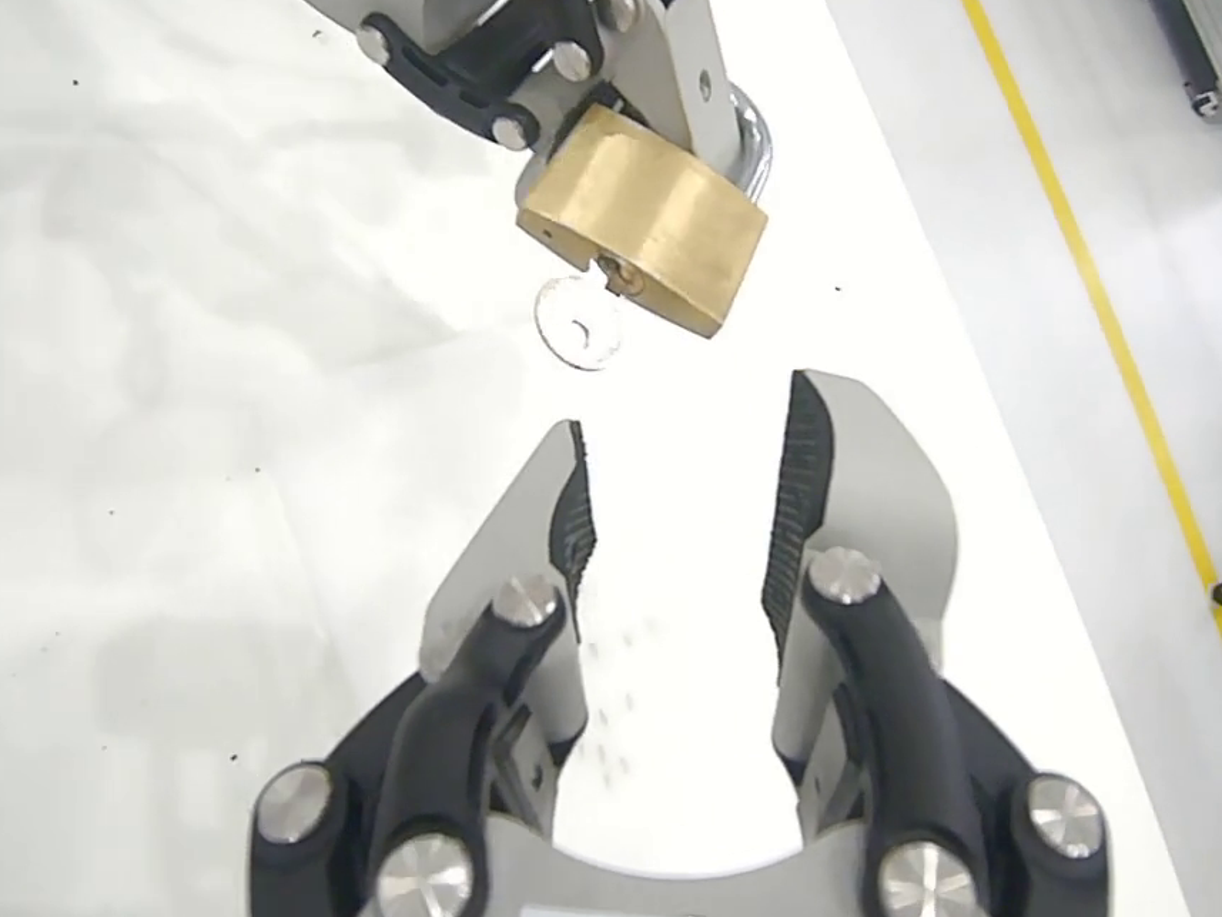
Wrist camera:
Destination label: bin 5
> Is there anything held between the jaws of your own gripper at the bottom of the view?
No, the jaws are open and nothing is between them.
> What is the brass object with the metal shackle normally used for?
It is a padlock, used to lock things such as doors, gates or lockers.
> How broad is the brass padlock @ (643, 218)? Round it.
In reality, the brass padlock @ (643, 218) is 3 cm wide.
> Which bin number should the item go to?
Bin 5
> What would the brass padlock @ (643, 218) measure tip to tip? Round it.
Physically, the brass padlock @ (643, 218) is about 5 cm in length.
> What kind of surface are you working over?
I am working over a plain white tabletop.
